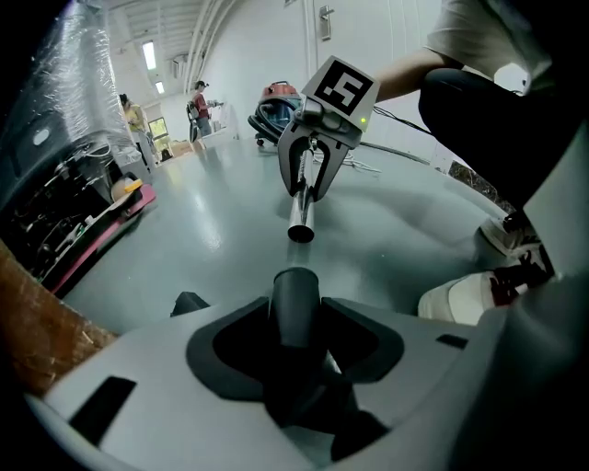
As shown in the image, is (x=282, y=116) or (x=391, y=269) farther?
(x=282, y=116)

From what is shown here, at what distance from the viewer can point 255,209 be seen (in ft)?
0.976

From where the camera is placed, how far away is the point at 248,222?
0.265 m

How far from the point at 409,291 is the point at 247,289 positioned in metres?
0.214

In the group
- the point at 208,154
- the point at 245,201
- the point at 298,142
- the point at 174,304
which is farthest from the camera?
the point at 208,154

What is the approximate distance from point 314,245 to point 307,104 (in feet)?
0.657

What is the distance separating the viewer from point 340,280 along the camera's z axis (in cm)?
16.9

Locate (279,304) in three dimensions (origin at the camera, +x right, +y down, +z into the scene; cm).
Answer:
(-1.1, 5.2, 9.3)

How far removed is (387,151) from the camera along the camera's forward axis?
0.739 m

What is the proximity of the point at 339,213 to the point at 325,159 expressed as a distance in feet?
0.368

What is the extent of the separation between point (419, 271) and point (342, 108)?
253mm

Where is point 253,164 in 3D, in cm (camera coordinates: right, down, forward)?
(-17.9, -30.3, 56.3)

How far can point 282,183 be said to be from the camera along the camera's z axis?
0.388 metres

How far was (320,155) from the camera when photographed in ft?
1.909

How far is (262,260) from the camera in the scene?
19.7 cm

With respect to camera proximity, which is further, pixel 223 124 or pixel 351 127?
pixel 223 124

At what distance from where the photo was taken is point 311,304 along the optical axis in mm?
93

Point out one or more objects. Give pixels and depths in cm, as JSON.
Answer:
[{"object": "canister vacuum", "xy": [276, 109], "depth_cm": 73.7}, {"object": "floor nozzle", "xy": [295, 302], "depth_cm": 9.2}]
